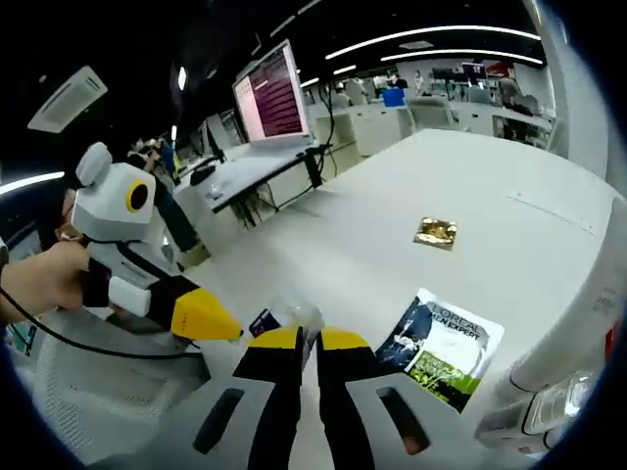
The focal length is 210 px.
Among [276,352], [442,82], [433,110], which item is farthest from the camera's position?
[442,82]

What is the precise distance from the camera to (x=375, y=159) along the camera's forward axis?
62.4 centimetres

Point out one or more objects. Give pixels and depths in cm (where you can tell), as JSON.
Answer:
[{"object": "dark green-and-white sachet", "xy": [441, 344], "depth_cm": 15.4}, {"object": "small clear-topped bottle", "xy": [298, 314]}, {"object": "white tube", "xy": [580, 328]}, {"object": "screen", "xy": [266, 96], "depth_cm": 43.0}, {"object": "small gold packet", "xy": [436, 231], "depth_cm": 28.6}]

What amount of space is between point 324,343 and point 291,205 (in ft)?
1.495

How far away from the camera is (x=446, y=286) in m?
0.208

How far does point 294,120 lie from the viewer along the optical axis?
406 millimetres

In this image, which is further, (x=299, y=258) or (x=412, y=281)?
(x=299, y=258)

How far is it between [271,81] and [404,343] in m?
0.546

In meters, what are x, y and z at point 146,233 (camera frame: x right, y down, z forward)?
(-0.160, -0.002, 0.157)

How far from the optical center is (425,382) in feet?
0.429

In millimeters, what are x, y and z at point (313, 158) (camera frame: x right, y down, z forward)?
(12, -237, 602)

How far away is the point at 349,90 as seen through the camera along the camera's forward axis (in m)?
3.390

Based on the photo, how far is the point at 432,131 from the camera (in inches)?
30.73

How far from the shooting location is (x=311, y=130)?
1.291 feet

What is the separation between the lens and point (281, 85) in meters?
0.368

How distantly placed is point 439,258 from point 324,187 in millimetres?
371

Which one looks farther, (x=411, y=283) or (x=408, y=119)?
(x=408, y=119)

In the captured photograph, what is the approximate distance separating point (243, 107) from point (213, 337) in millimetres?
657
